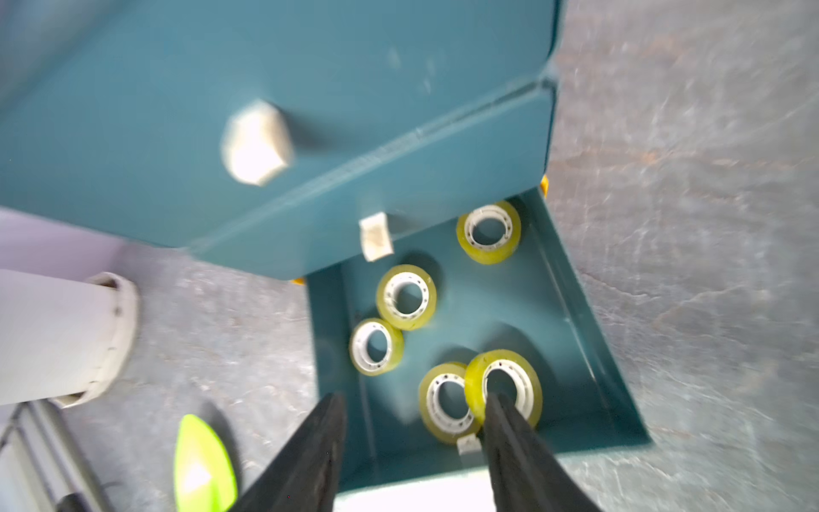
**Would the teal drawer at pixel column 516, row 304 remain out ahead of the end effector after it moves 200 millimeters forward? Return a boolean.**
false

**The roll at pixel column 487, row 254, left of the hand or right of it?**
right

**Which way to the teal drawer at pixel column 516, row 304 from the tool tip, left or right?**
right

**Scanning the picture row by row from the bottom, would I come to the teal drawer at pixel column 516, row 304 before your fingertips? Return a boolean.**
false

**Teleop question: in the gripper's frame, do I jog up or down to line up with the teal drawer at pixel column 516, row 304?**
down

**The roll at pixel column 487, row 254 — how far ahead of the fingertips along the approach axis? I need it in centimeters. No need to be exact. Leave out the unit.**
14

